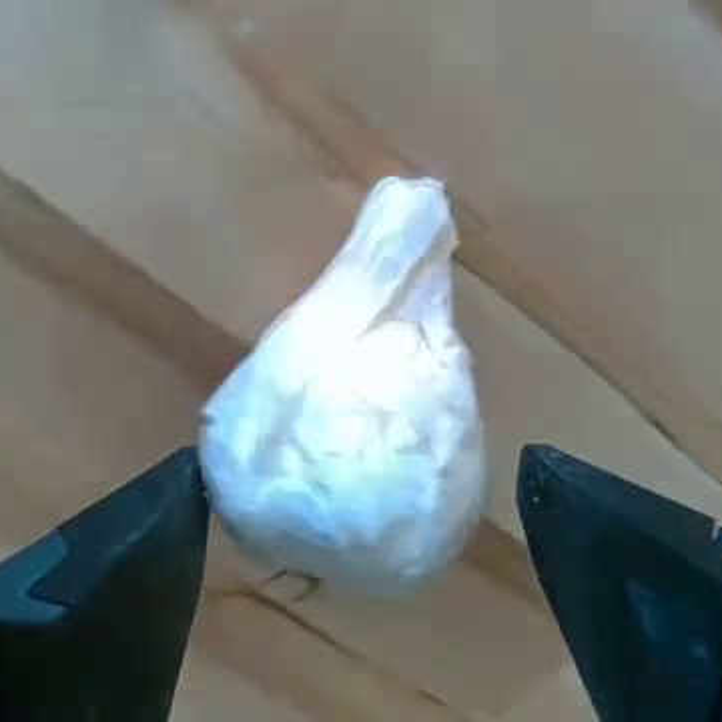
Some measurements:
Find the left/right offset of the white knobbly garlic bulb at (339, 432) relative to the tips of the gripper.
Left 0.3 inches
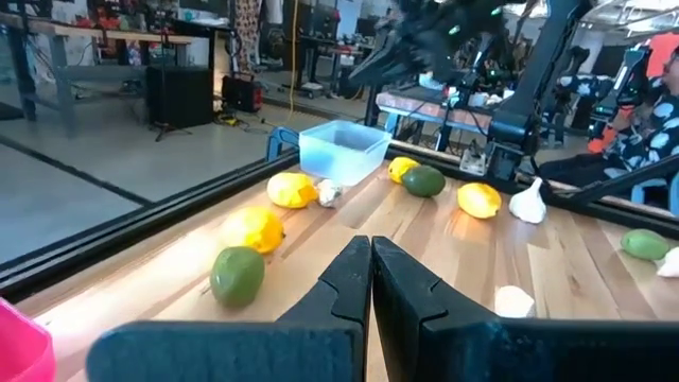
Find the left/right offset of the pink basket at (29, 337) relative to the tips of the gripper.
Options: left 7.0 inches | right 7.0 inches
left 7.0 inches
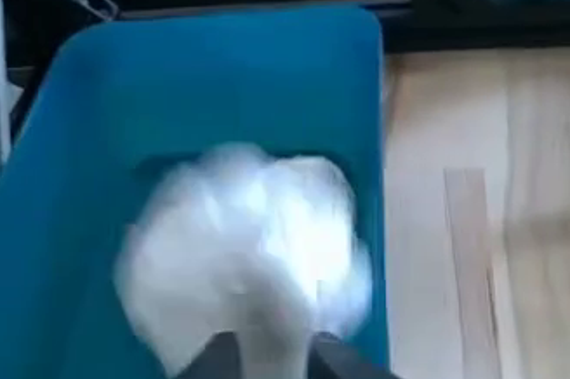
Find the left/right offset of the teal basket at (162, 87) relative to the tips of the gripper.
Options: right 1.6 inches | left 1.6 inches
left 1.6 inches
